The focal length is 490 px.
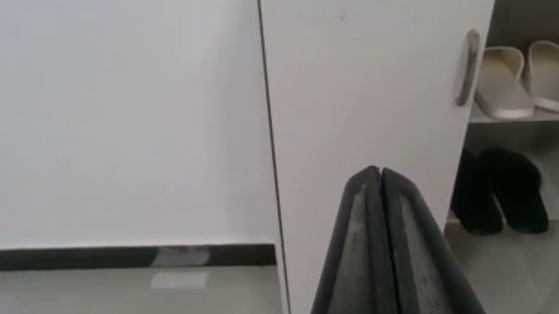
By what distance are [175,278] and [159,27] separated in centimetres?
58.3

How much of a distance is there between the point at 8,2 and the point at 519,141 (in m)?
0.930

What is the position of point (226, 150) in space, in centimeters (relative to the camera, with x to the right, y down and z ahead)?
(-10.2, -1.1, 99.3)

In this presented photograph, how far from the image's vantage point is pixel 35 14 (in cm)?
83.7

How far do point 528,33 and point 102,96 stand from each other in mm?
764

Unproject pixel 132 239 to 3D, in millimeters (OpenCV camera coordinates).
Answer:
(-330, 191, 1140)

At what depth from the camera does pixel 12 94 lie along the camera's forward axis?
3.024ft

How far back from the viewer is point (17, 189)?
41.35 inches

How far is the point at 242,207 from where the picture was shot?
1.084m

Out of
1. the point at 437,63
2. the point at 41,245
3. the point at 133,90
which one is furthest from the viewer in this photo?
the point at 41,245

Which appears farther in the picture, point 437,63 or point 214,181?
point 214,181

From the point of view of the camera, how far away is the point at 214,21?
84.0 centimetres

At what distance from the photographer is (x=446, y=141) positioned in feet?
2.144

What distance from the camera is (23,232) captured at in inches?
44.37

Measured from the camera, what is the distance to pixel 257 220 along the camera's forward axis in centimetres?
110.9

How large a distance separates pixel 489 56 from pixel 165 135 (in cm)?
59.9

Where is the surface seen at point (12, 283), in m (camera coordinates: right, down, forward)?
(-0.605, 0.292, 1.166)

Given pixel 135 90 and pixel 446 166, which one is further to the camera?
pixel 135 90

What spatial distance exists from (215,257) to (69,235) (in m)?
0.321

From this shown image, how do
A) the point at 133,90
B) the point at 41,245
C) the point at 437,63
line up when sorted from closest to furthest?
the point at 437,63
the point at 133,90
the point at 41,245

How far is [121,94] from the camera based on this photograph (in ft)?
3.016

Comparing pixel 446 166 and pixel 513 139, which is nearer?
pixel 446 166

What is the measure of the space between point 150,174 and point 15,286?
1.458 ft
